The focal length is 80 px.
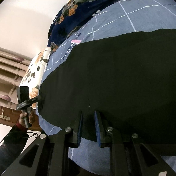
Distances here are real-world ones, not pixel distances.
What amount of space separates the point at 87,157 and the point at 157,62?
175 millimetres

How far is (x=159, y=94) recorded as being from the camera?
6.7cm

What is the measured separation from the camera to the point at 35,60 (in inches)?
28.36

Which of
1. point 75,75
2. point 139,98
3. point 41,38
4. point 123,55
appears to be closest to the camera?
point 139,98

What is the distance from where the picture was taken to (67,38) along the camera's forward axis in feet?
1.37

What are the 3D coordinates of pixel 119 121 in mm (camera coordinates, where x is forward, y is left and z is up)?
(98, -42, -44)

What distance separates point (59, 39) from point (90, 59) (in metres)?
0.42

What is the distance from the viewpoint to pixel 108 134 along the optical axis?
70 mm

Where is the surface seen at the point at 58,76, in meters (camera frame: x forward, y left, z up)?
(0.256, 0.094, 0.038)

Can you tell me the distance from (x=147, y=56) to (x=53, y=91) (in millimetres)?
261

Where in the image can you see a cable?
(31, 132)

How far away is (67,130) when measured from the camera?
2.93 inches

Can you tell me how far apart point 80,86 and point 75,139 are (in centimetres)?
11.2

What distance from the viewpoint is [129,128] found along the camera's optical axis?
8.5 centimetres

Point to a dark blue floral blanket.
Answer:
[67,20]

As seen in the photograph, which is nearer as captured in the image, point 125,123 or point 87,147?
point 125,123

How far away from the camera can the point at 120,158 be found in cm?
3.9

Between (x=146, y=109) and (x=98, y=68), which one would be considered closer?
(x=146, y=109)

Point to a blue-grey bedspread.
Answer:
[149, 17]

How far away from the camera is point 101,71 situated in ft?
0.45

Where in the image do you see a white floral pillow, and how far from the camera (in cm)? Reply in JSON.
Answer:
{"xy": [34, 73], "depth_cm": 64.1}
